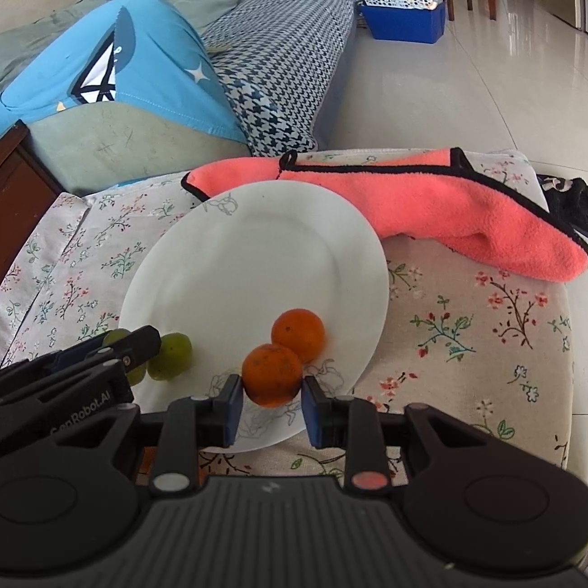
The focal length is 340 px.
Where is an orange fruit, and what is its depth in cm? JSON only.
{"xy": [270, 368], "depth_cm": 13.6}
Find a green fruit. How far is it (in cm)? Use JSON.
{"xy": [173, 360], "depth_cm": 20.7}
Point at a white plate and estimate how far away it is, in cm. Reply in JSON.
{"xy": [265, 249], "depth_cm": 24.3}
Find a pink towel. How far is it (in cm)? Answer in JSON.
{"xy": [431, 195], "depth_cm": 18.2}
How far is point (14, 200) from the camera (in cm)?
37.0
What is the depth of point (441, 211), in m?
0.188
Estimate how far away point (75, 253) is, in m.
0.379
